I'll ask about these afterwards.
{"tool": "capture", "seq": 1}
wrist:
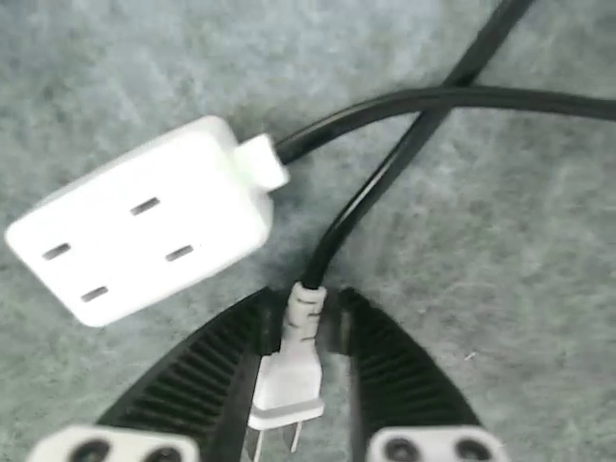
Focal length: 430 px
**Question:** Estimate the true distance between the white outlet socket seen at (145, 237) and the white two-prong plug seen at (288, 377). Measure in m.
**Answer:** 0.057 meters.

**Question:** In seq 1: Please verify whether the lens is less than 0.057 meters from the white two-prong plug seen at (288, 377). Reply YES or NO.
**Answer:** NO.

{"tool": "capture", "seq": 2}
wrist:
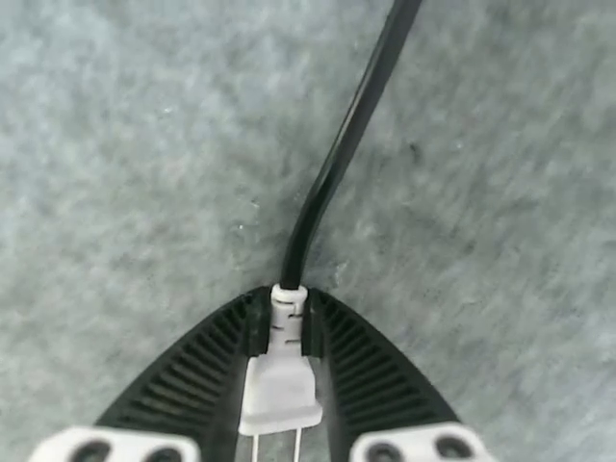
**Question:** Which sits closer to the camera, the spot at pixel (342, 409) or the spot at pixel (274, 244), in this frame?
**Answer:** The spot at pixel (342, 409).

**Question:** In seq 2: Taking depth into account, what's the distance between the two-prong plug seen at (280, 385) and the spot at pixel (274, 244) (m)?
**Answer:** 0.039 meters.

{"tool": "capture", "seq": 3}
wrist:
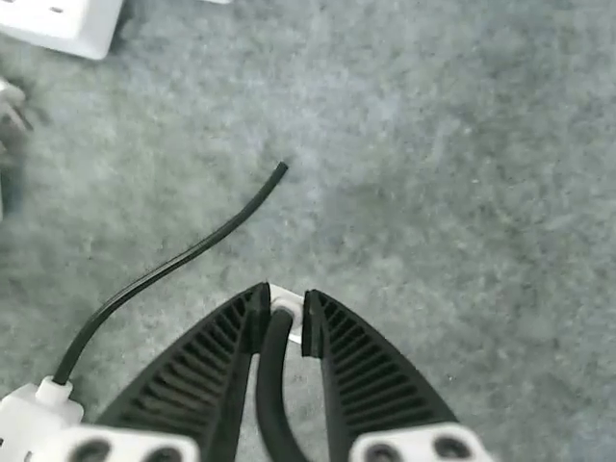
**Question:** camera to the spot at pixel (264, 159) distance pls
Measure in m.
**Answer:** 0.182 meters.

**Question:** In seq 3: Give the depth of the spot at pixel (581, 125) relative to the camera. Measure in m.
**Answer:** 0.182 meters.

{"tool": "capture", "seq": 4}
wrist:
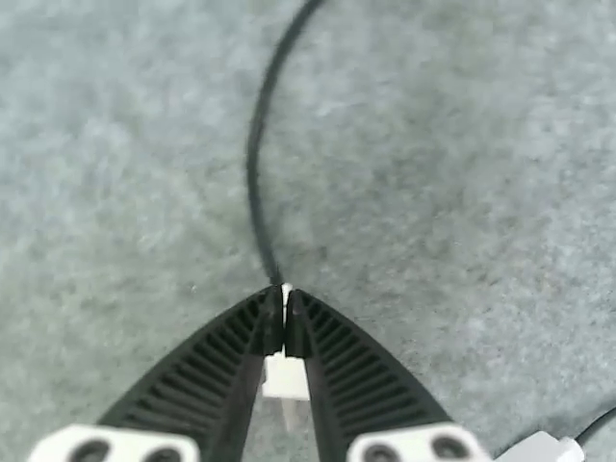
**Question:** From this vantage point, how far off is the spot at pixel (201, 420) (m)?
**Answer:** 0.080 meters.

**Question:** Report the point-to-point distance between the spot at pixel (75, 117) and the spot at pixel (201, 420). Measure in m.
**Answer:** 0.104 meters.

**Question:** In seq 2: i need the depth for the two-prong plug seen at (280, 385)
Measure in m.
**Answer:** 0.119 meters.

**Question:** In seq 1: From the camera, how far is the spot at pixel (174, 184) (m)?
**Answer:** 0.081 meters.

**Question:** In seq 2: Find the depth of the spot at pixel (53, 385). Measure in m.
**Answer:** 0.126 meters.

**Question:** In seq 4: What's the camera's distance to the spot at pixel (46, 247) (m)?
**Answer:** 0.138 meters.

